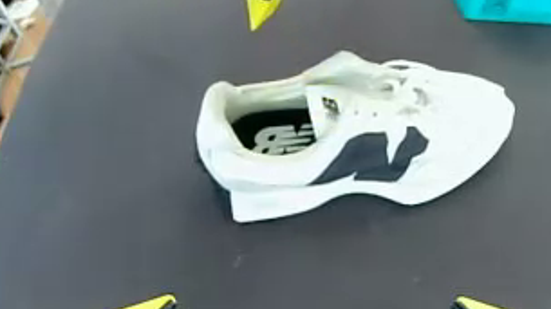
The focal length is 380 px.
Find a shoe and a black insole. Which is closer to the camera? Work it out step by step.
Shoe: at (401, 132), depth: about 28.8 cm
Black insole: at (277, 132), depth: about 32.5 cm
Depths: 28.8 < 32.5
Answer: shoe
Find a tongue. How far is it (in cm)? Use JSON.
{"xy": [324, 100], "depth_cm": 28.0}
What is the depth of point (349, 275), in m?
0.309
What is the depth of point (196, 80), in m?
0.415
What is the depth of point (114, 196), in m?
0.348
